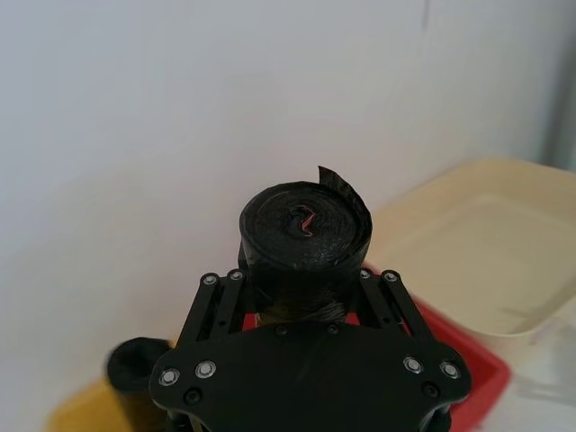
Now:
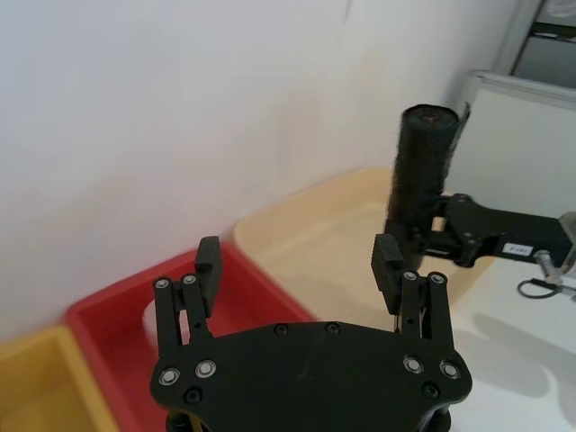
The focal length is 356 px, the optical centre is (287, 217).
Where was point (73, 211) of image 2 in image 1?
[206, 234]
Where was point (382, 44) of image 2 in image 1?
[455, 36]
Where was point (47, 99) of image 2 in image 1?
[181, 151]
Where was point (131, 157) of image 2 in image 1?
[243, 185]
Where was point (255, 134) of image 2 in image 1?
[341, 147]
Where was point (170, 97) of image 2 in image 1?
[267, 131]
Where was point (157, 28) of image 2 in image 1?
[251, 79]
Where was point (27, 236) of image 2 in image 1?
[177, 256]
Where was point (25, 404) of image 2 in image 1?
hidden
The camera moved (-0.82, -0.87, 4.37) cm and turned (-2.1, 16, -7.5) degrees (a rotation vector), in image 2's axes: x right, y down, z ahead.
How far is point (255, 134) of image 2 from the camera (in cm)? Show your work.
Same point in image 1: (341, 147)
Lens distortion: small
With the camera's turn undone = (341, 147) rotated by (2.1, -16, 7.5) degrees = (251, 135)
Parallax in x = 251 - 255 = -4 px, too small to triangulate
Depth by eye ≈ 40.9 cm
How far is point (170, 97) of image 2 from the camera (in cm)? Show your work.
Same point in image 1: (267, 131)
Lens distortion: small
With the camera's turn undone = (267, 131) rotated by (2.1, -16, 7.5) degrees = (176, 103)
Parallax in x = 176 - 170 = 6 px, too small to triangulate
Depth by eye ≈ 30.8 cm
